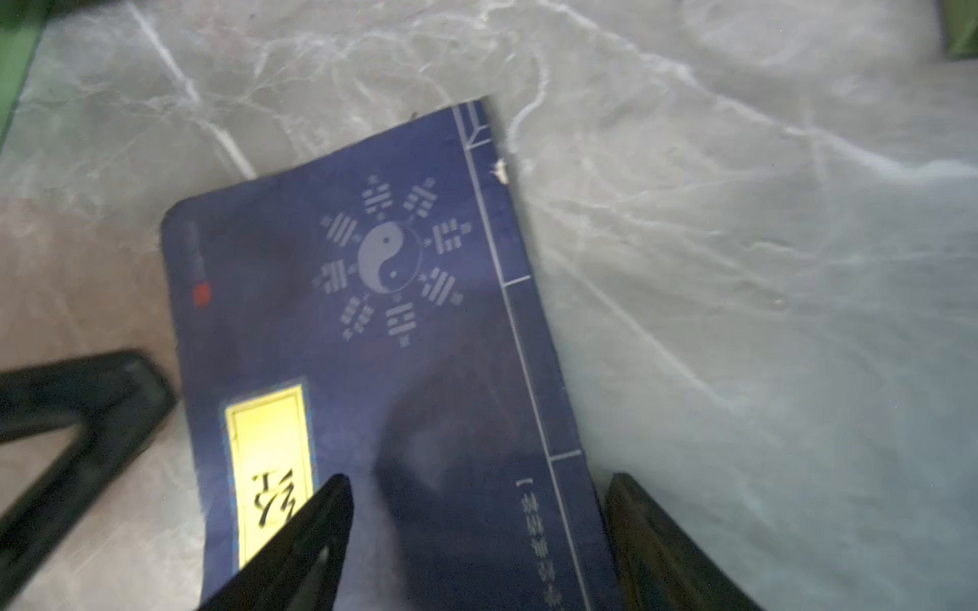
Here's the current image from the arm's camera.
Which side of the frame should the navy book be slid toward to align with the gripper?
right

to line up with the yellow label, should the gripper go left or right?
left

vertically in the picture, does the yellow label go down or up to reach the navy book?
up

